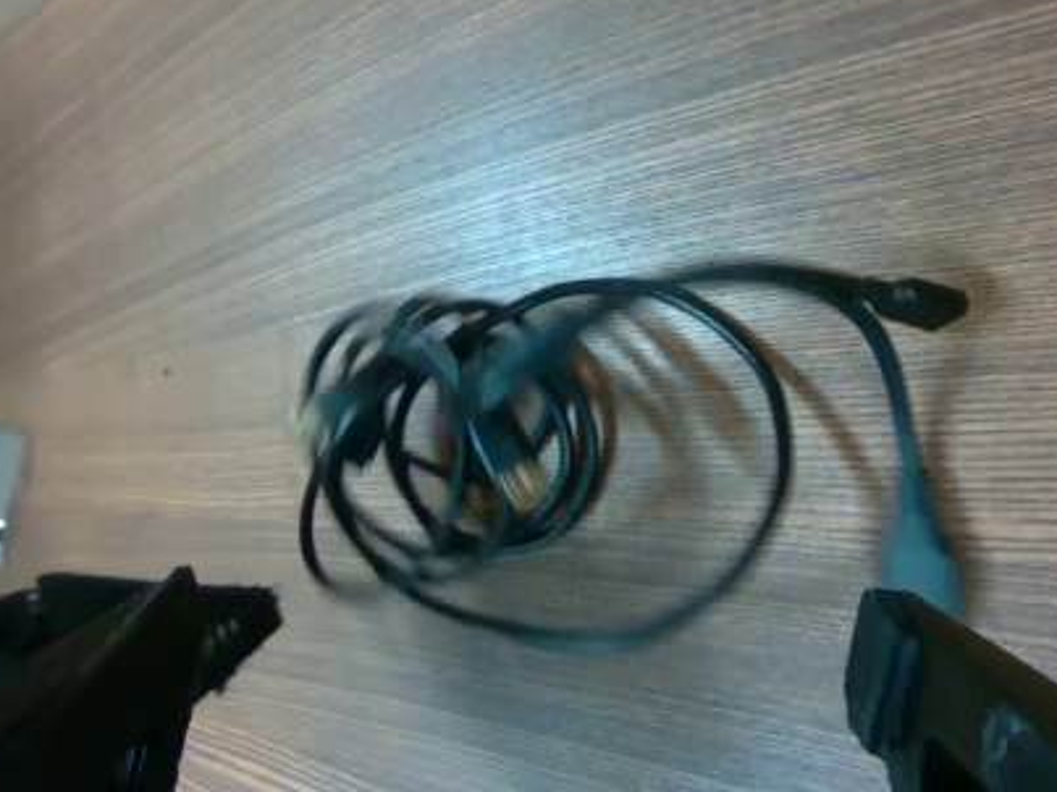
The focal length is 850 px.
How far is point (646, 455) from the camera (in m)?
0.31
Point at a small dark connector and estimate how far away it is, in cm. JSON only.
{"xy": [916, 302], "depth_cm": 24.7}
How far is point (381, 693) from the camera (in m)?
0.39
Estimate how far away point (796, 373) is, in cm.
27.2
